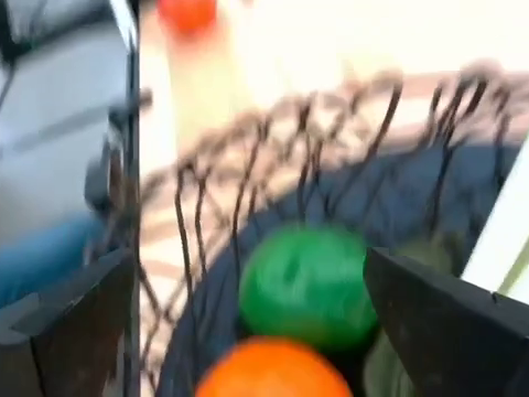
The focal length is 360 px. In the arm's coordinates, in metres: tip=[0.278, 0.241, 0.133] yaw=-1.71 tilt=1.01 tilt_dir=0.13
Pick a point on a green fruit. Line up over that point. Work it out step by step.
Green fruit: pixel (308, 283)
Going straight down, the gripper lands at: (296, 322)
Offset right in the picture ≈ 0.008 m
Offset up in the picture ≈ 0.016 m
Picture right, in the arm's axes = (cos(yaw), sin(yaw)) = (cos(-1.71), sin(-1.71)) = (-0.139, -0.990)
Picture up, in the arm's axes = (-sin(yaw), cos(yaw)) = (0.990, -0.139)
Move = offset right · picture right + offset up · picture up = 0.008 · (-0.139, -0.990) + 0.016 · (0.990, -0.139) = (0.015, -0.010) m
Goal = tip + move = (0.278, 0.241) + (0.015, -0.010) = (0.293, 0.231) m
Distance to move = √(0.015² + (-0.010)²) = 0.018 m
Lined up before the move (within 0.02 m)? 0.018 < 0.02, so yes
